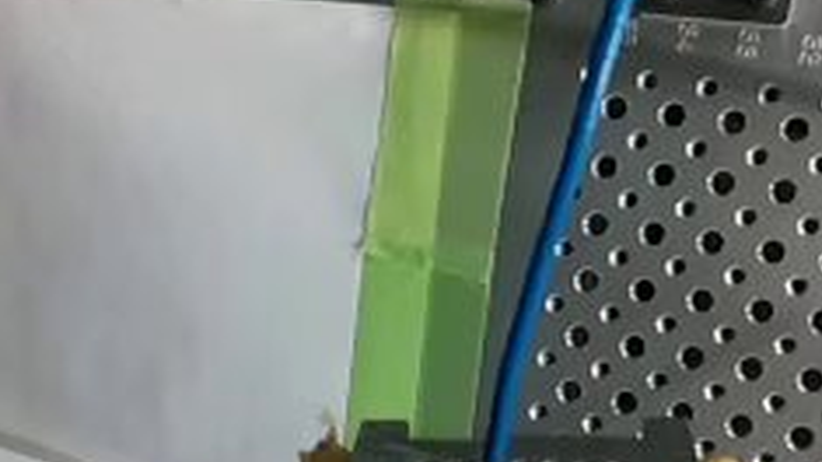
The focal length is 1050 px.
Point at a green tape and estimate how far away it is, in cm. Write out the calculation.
Position in the image: (459, 40)
Endpoints: (372, 208), (497, 222)
Span in the image = √((497 − 372)² + (222 − 208)²) = 126 px
Real span ≈ 4.8 cm
Depth = focal length × real span ÷ span in the image = 1050 × 4.8 ÷ 126 = 40.0 cm
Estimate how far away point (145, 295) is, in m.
0.425
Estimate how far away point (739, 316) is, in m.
0.354
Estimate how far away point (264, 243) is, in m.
0.404
